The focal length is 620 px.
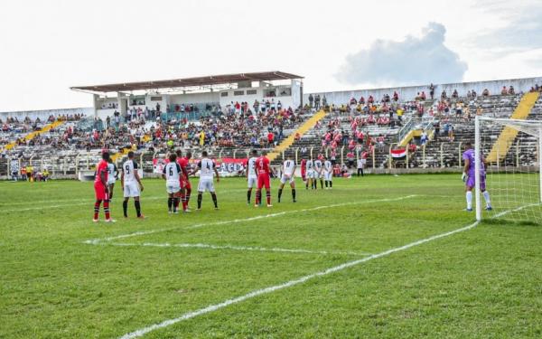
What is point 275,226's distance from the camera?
13.9 meters

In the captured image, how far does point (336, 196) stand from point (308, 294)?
16.1 metres

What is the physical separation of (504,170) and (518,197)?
17.0 m

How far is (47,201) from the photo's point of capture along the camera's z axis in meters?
24.1

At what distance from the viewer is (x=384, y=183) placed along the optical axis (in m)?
31.9

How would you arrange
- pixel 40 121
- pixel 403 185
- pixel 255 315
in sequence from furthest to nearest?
pixel 40 121 → pixel 403 185 → pixel 255 315

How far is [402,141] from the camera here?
150ft

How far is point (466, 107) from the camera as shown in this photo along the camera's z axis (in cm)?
4975

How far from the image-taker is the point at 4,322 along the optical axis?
6.38 metres

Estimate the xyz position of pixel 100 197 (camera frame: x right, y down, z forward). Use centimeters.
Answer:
(-429, 71, 1552)

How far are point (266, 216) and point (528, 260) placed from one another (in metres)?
8.17

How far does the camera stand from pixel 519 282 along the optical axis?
7.58m

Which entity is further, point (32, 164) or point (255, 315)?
point (32, 164)

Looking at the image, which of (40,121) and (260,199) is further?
(40,121)

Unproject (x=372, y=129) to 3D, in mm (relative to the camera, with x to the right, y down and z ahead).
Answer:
(8139, -3183, 49375)

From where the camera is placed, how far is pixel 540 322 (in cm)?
592

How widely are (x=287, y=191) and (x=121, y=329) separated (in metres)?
21.8

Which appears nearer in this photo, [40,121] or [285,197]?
[285,197]

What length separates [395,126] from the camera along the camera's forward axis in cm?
4900

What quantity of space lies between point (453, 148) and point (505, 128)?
3711 millimetres

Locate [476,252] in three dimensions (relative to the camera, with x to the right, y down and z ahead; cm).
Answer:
(327, 132, 982)

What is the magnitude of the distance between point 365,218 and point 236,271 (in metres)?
7.08

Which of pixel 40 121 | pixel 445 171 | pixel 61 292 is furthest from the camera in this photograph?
pixel 40 121
